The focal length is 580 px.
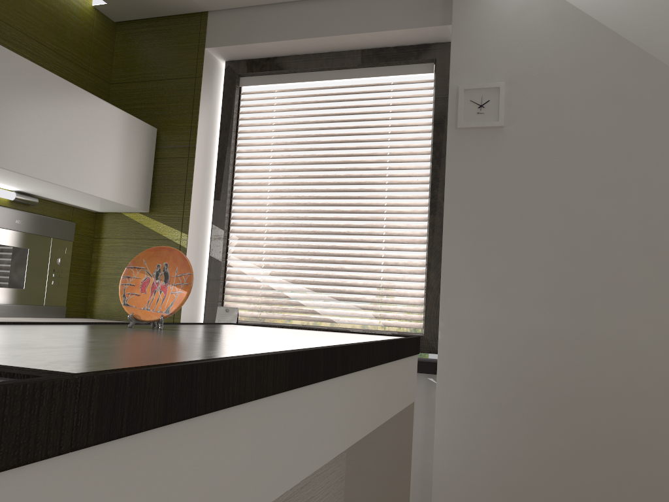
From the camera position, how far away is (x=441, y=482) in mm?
2225

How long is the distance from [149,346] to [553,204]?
182cm

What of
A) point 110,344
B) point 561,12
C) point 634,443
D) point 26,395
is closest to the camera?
point 26,395

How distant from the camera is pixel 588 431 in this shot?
2088 millimetres

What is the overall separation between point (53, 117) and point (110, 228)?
2.61 feet

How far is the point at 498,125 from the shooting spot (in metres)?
2.29

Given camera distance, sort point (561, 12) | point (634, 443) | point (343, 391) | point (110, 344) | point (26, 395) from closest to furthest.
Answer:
point (26, 395) → point (110, 344) → point (343, 391) → point (634, 443) → point (561, 12)

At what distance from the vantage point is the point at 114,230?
297cm

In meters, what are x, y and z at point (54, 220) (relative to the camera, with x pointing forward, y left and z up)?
(2.73, 1.32, 0.14)

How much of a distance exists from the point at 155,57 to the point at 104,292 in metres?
1.24

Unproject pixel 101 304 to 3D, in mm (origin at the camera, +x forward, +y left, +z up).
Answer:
(2938, 1181, -270)

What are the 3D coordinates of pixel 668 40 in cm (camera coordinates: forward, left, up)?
(216, -125, 78)

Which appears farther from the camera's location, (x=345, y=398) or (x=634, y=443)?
(x=634, y=443)

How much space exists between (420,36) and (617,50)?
855 millimetres

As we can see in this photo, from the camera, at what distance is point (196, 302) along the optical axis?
293 cm

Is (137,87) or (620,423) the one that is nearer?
(620,423)

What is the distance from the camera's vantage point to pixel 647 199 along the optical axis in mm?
2122

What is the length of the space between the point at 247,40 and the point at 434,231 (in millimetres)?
1318

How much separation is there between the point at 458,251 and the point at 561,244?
385 millimetres

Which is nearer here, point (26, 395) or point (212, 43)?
point (26, 395)

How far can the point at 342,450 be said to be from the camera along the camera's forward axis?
1063mm

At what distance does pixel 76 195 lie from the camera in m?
2.53

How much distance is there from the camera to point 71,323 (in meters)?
1.28
